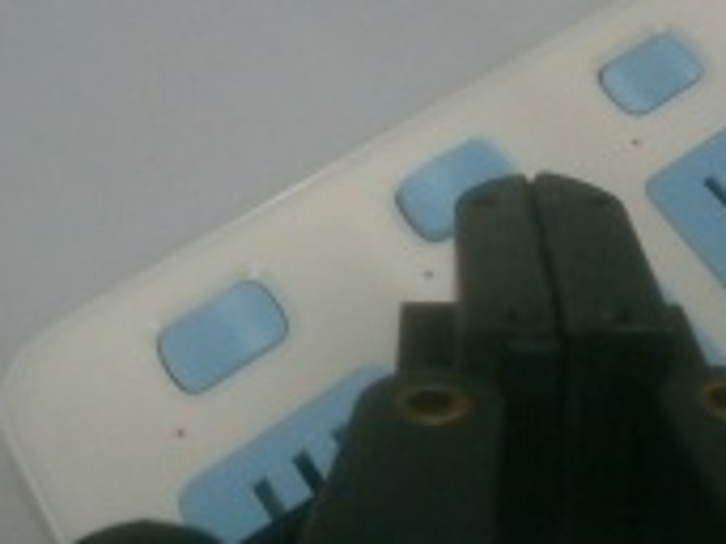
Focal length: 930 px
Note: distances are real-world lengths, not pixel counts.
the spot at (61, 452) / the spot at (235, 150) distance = 73mm
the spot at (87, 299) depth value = 174mm
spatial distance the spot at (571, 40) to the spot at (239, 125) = 69mm
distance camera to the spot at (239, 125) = 187mm
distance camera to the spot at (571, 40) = 159mm
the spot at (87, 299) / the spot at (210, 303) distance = 43mm
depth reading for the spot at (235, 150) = 185mm
